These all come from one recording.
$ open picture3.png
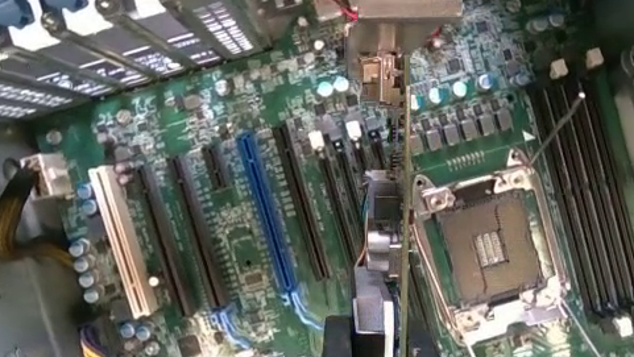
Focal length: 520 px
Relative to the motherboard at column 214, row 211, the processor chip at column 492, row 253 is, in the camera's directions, 15.9 cm to the right, 2.4 cm down and 0.1 cm back.
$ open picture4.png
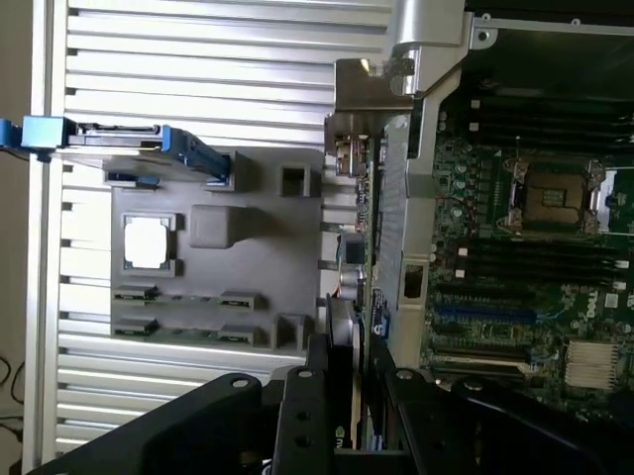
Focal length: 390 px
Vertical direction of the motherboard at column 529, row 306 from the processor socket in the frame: down
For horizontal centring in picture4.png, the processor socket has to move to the left.
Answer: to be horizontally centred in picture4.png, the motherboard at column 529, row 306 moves left.
